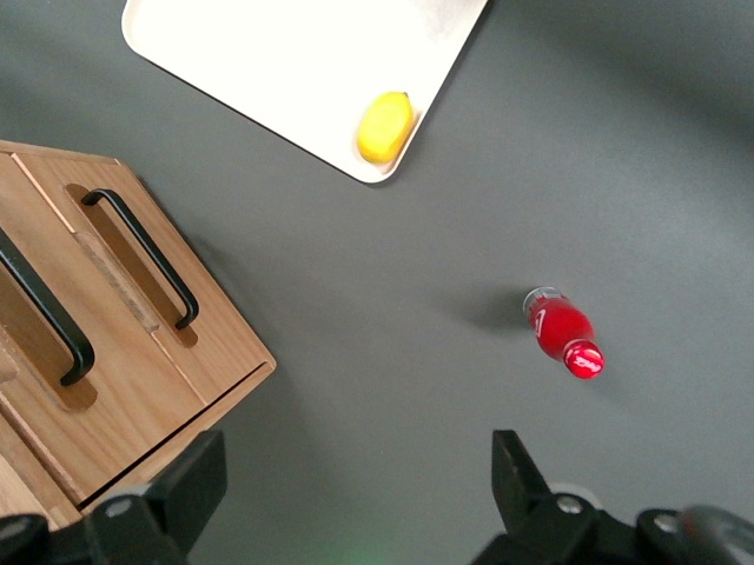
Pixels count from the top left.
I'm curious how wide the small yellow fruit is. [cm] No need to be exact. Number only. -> 5
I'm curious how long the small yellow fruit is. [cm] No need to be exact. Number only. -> 8
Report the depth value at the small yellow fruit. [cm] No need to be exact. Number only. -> 48
